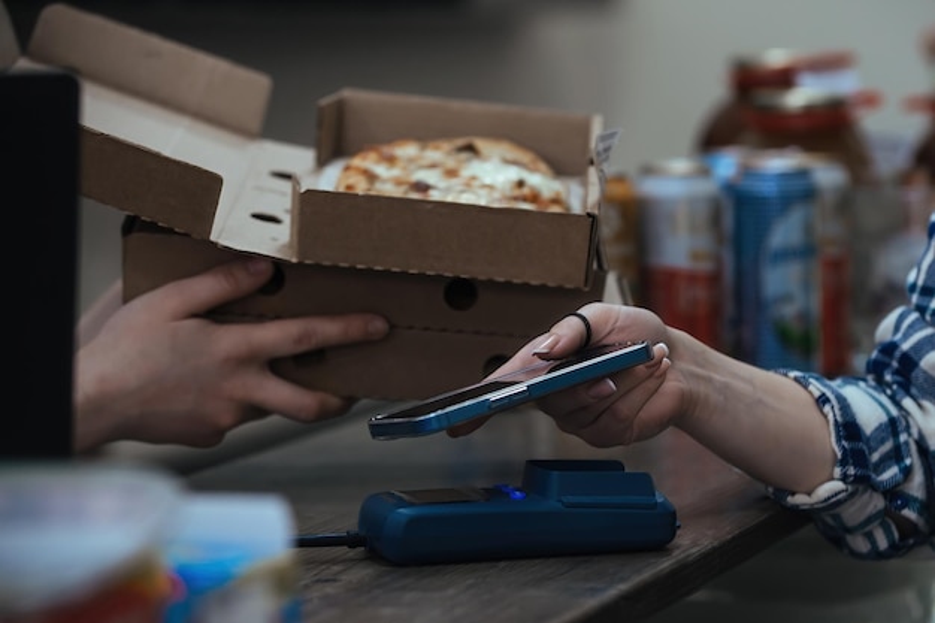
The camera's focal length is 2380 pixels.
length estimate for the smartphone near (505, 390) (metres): 0.143
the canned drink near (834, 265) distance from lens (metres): 1.810
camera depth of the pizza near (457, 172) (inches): 56.9
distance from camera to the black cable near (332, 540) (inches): 47.1
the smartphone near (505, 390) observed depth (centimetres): 114.9
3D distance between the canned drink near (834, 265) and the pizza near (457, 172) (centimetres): 46.6
